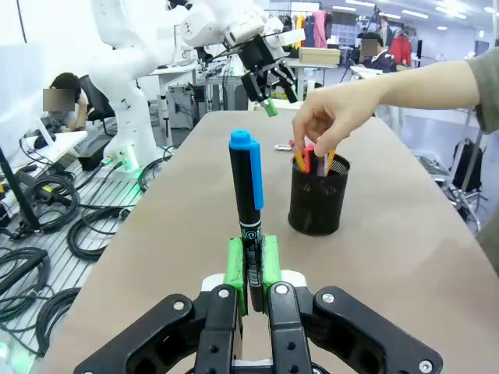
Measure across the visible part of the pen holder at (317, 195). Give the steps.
Actual size ~ 7.5 cm
Edges: (290, 192), (343, 196)
Size in pixels = sqrt((343 - 290)**2 + (196 - 192)**2) = 53 px
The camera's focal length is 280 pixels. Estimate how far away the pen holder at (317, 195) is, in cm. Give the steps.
Distance from the camera = focal length * actual size / size in pixels = 280 * 7.5 / 53 = 39.6 cm
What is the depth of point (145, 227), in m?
0.422
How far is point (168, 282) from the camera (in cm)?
33.2
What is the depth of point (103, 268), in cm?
34.6
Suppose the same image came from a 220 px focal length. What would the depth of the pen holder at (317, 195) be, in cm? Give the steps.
Distance from the camera = focal length * actual size / size in pixels = 220 * 7.5 / 53 = 31.1 cm
